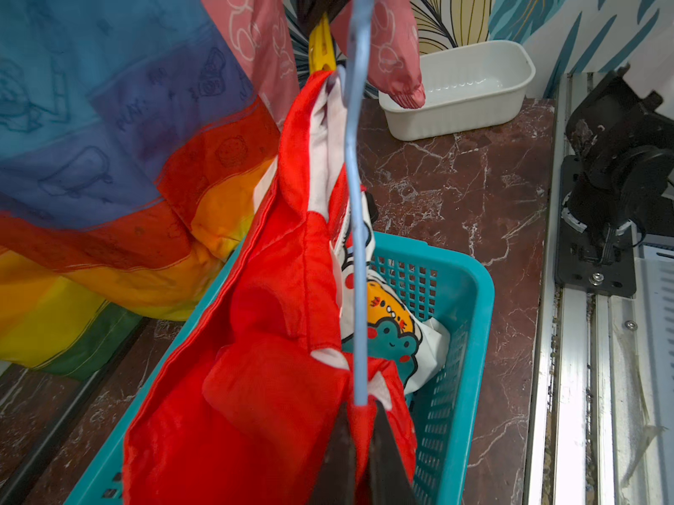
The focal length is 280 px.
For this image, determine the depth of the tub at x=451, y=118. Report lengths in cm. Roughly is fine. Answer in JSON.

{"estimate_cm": 46}

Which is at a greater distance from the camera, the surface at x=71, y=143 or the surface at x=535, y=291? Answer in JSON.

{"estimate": "surface at x=535, y=291"}

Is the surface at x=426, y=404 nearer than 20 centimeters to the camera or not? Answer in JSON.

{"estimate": false}

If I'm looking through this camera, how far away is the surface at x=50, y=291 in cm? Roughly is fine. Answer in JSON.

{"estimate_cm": 33}

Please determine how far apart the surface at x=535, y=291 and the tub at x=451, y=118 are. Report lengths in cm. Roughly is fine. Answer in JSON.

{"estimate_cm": 30}

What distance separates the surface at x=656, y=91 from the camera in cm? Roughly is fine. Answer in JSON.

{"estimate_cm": 20}

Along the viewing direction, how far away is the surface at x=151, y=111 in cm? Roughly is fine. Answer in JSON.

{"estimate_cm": 20}

